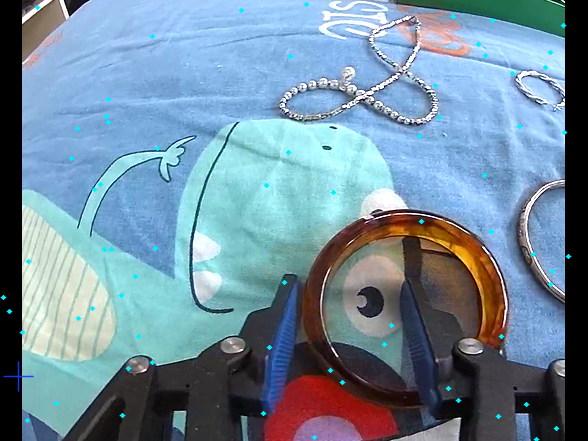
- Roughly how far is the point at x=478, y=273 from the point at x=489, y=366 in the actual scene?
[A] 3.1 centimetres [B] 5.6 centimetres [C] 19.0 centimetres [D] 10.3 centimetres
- B
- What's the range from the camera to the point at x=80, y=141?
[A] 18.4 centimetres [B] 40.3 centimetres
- A
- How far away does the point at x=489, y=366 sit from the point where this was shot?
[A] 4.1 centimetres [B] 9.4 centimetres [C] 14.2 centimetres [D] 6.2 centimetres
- D
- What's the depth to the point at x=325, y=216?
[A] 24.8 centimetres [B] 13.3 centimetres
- B
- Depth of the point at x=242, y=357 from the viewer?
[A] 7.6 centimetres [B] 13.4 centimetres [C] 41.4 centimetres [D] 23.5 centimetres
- A
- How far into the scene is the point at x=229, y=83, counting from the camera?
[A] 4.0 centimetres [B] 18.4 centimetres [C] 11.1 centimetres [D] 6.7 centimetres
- B
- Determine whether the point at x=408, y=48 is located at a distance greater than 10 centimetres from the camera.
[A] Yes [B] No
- A
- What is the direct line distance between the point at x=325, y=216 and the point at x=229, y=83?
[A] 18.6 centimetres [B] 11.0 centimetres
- B
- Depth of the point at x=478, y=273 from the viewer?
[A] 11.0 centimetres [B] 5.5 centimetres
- A
